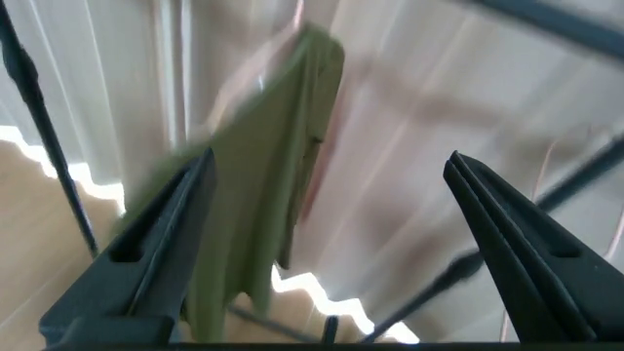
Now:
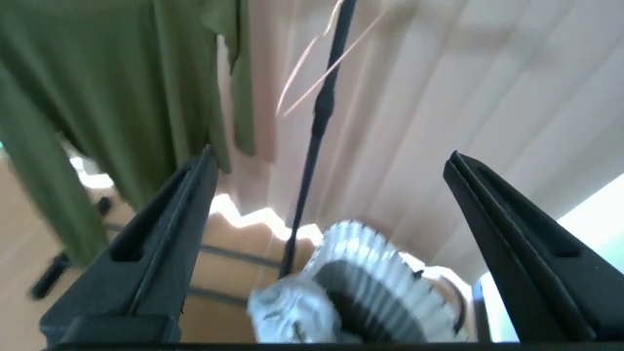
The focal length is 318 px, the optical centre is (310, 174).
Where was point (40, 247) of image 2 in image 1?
hidden
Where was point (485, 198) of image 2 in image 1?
on the gripper
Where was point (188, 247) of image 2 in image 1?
on the gripper
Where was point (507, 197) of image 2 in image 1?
on the gripper
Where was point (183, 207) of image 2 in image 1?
on the gripper
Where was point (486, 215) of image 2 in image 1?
on the gripper
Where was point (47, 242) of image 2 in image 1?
hidden
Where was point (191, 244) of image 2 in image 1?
on the gripper
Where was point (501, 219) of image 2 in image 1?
on the gripper
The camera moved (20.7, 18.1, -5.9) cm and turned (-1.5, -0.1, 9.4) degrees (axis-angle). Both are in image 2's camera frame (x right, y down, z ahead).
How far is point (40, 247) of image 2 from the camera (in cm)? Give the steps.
Same point in image 1: hidden, so can't triangulate
Estimated depth: about 93.4 cm
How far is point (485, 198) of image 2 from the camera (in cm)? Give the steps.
Same point in image 1: it moves with the camera, so can't triangulate
Estimated depth: about 12.3 cm
